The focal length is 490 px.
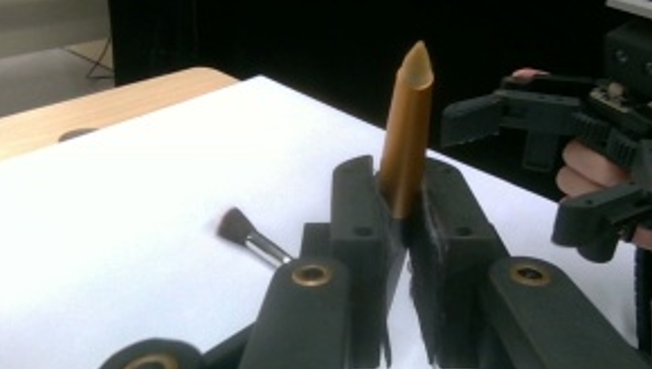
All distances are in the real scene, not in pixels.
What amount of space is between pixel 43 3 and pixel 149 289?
62.47 inches

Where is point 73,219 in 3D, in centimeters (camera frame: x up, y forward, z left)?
(-2.5, 36.5, 18.5)

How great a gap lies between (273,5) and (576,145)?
3.949 ft

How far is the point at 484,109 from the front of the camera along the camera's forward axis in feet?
0.92

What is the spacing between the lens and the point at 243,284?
34.3 centimetres

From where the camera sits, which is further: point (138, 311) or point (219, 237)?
point (219, 237)

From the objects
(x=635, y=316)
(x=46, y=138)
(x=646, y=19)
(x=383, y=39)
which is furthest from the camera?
(x=383, y=39)

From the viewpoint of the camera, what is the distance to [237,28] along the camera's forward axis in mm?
1454

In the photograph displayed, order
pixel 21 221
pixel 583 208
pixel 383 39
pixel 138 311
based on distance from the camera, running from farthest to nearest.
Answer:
pixel 383 39 > pixel 21 221 > pixel 138 311 > pixel 583 208

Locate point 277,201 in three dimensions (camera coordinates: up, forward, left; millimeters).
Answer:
(-15, 433, 42)

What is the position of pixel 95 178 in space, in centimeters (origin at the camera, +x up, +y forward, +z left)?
(0.5, 41.0, 19.1)

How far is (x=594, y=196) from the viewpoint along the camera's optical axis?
0.657ft

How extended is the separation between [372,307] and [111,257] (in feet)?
1.00

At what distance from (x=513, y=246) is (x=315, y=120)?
0.27 meters

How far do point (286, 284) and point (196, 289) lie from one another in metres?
0.28

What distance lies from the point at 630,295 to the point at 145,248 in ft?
1.32

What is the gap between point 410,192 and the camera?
0.09 meters

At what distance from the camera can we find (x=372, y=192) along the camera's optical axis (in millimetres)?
92

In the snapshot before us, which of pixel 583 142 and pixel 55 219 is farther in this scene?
pixel 55 219

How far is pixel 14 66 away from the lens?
5.907 ft

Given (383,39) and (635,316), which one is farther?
(383,39)

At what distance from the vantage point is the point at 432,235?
0.08 meters

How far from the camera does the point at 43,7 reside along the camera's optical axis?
5.099 ft
